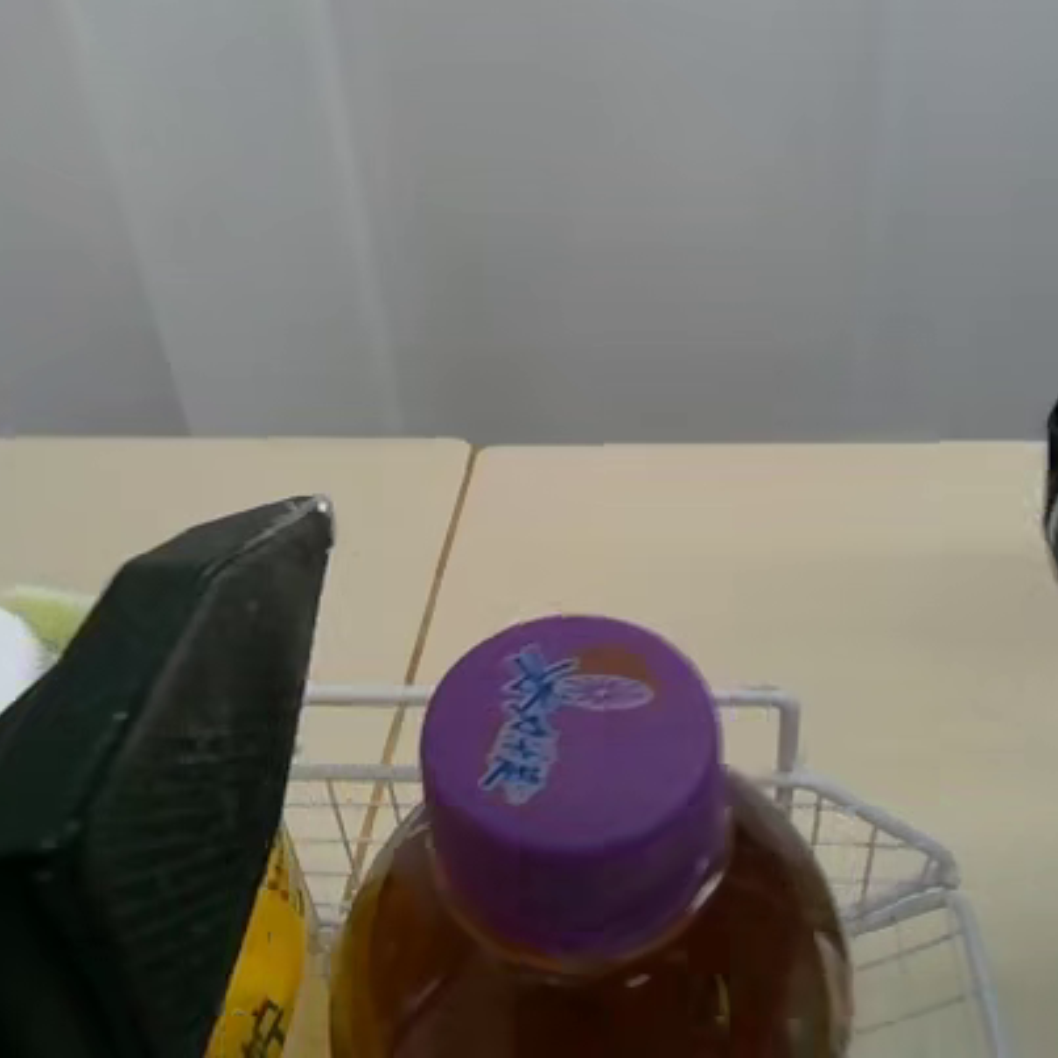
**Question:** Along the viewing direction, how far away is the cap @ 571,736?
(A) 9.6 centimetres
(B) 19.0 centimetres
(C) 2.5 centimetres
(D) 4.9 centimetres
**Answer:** A

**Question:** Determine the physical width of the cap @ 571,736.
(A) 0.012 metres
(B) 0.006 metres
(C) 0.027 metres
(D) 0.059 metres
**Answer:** C

